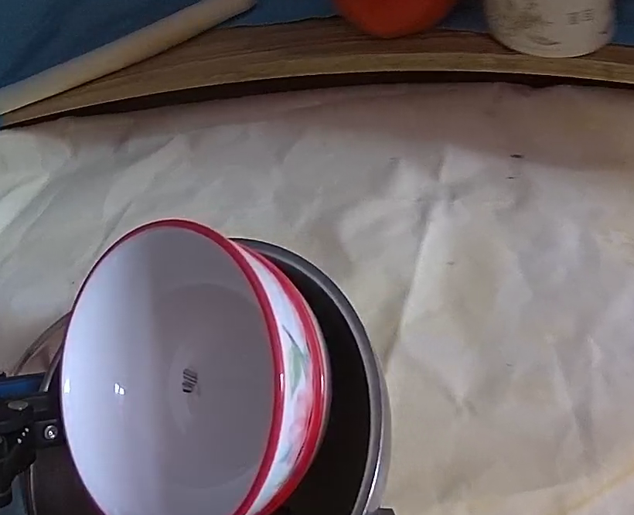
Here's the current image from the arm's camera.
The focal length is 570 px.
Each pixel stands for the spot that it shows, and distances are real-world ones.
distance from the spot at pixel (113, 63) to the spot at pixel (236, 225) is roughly 15 cm
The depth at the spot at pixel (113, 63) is 36 cm.
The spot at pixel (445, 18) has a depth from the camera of 28 cm.
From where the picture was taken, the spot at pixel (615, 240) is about 25 cm away.
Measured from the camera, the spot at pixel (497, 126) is 31 cm away.
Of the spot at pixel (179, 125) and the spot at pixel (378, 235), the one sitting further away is the spot at pixel (179, 125).
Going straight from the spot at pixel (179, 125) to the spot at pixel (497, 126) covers 22 cm.
